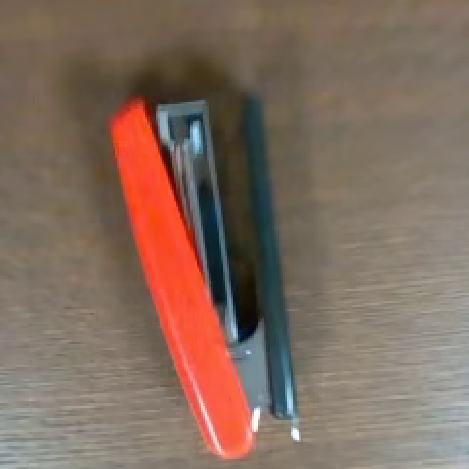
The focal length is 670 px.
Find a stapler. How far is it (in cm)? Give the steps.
Location: (214, 279)
Edge pixels: (184, 103), (227, 457)
Size in the image = sqrt((227 - 184)**2 + (457 - 103)**2) = 357 px
Real size ~ 10.1 cm
Depth = focal length * real size / size in the image = 670 * 10.1 / 357 = 19.0 cm
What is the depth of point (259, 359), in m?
0.193
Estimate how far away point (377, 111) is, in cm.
18.7
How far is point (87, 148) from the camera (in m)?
0.191
